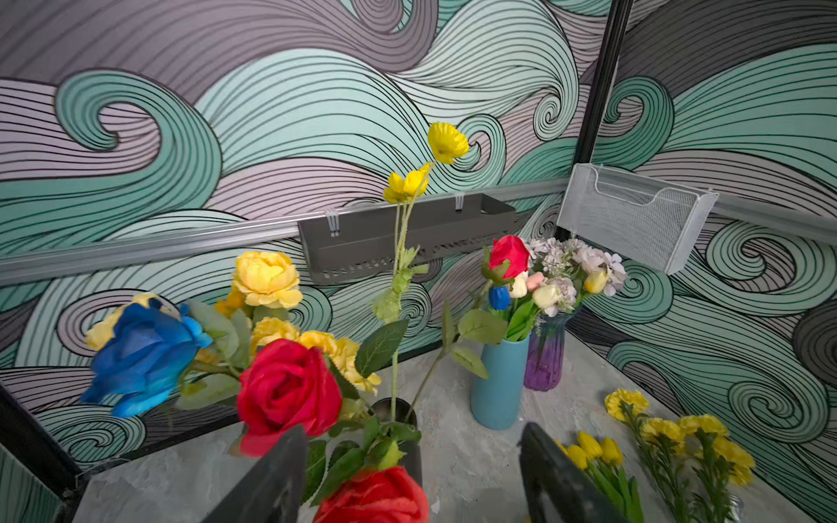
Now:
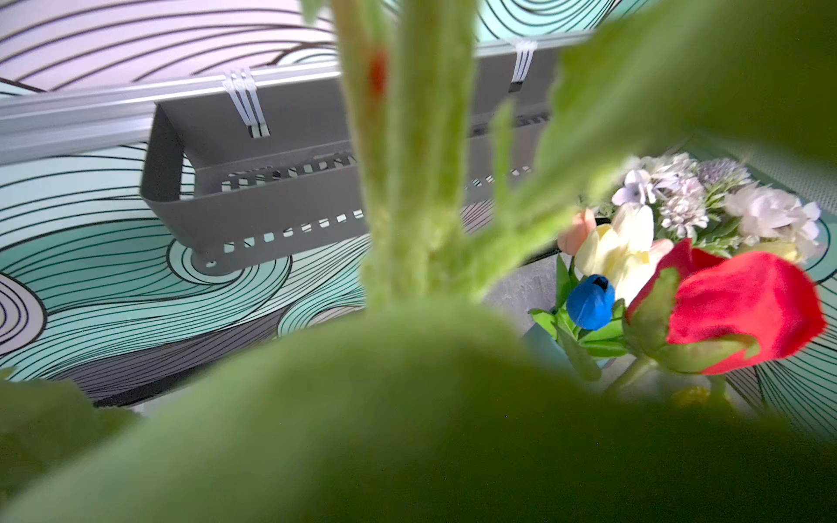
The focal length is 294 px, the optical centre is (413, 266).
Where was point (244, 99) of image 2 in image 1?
[332, 219]
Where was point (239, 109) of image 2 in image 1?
[329, 224]
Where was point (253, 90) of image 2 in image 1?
[337, 216]
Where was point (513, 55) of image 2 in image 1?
[453, 198]
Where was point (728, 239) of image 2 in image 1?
[578, 273]
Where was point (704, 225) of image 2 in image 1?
[563, 267]
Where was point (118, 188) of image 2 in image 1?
hidden
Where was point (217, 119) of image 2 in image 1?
[319, 227]
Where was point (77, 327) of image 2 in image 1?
hidden
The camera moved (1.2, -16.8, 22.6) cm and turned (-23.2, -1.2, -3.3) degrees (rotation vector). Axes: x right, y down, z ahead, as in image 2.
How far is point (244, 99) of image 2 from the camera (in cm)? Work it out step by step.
Match in image 1: (332, 219)
Lens distortion: small, but non-square pixels can throw off triangulation
Depth ≈ 24.2 cm
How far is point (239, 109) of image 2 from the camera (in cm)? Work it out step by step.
Match in image 1: (329, 224)
Lens distortion: small, but non-square pixels can throw off triangulation
Depth ≈ 24.5 cm
